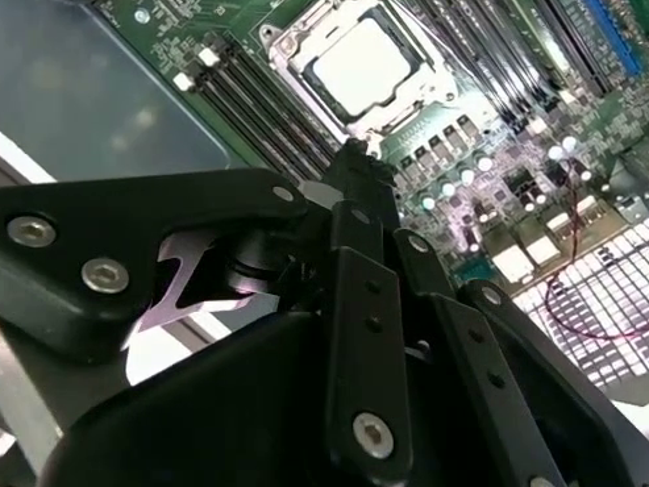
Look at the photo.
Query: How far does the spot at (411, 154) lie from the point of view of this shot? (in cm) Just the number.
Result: 31.5
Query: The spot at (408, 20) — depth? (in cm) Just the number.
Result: 27.4
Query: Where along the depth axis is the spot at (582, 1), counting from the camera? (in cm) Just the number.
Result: 27.0
